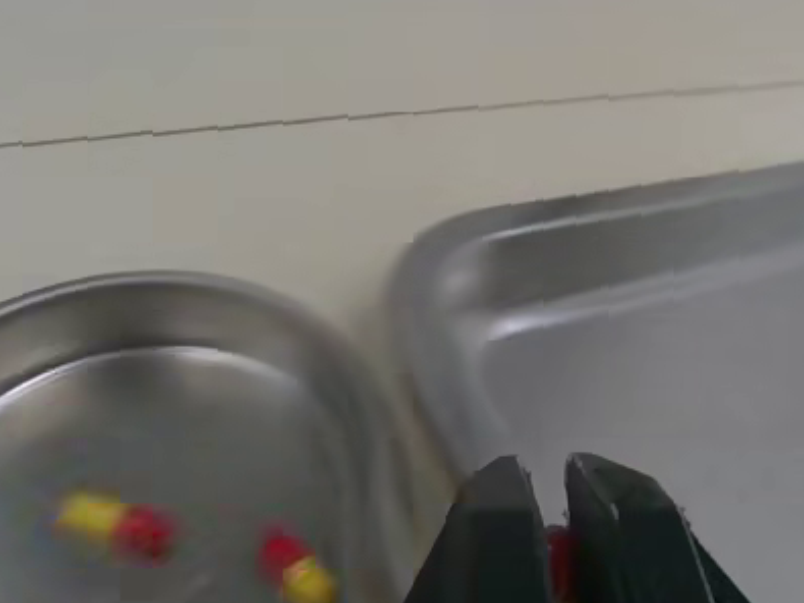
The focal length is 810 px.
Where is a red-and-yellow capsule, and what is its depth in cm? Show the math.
Location: (137, 528)
Endpoints: (61, 510), (174, 539)
Size in pixels = sqrt((174 - 61)^2 + (539 - 510)^2) = 117 px
Physical size ≈ 2.4 cm
Depth = focal length * physical size / size in pixels = 810 * 2.4 / 117 = 16.6 cm
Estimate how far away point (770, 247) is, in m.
0.29
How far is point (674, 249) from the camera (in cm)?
26.6
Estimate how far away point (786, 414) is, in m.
0.25
